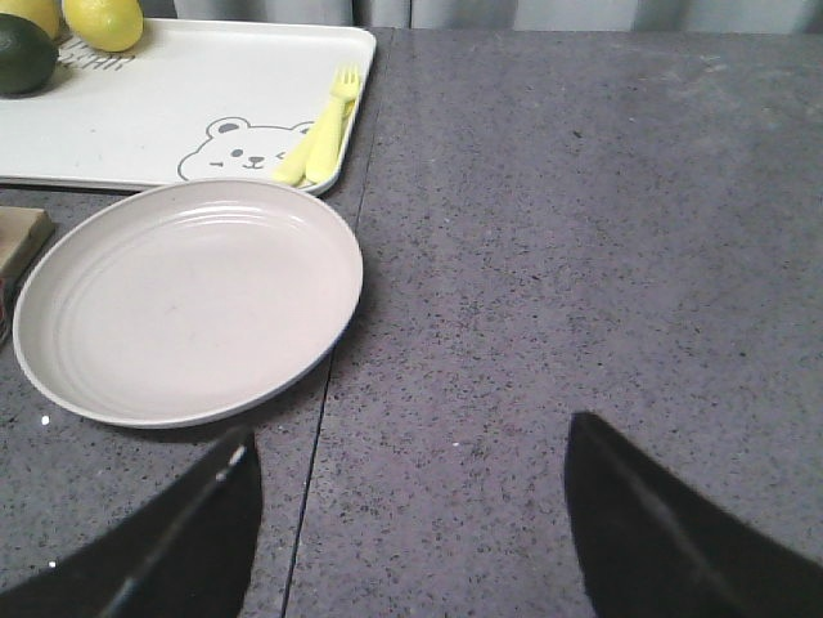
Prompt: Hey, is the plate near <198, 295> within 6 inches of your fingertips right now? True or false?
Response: False

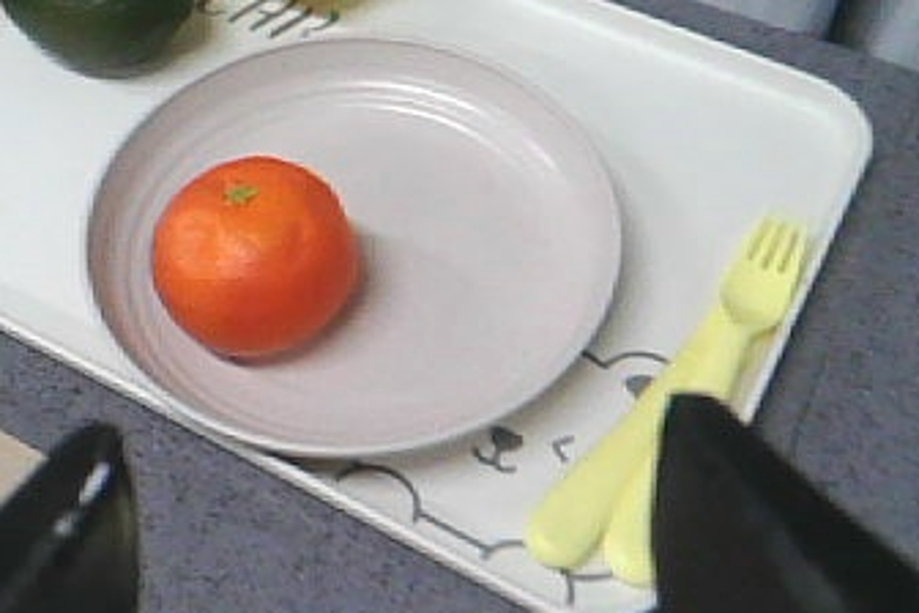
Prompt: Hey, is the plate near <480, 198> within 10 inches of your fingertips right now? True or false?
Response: False

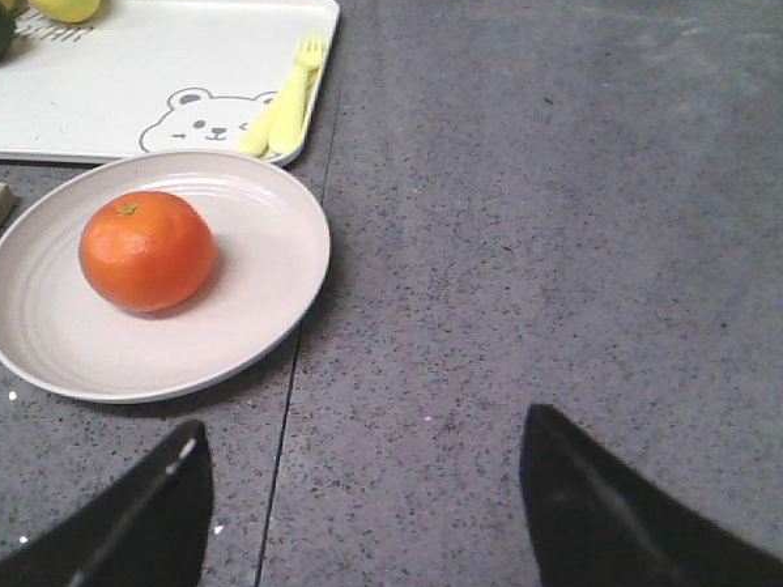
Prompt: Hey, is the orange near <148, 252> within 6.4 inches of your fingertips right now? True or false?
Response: False

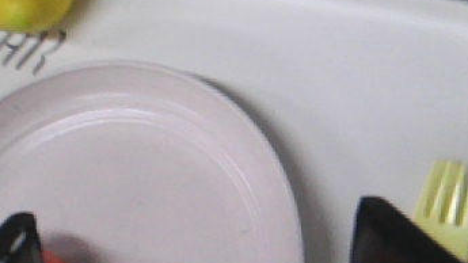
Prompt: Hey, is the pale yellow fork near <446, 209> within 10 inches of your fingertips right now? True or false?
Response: True

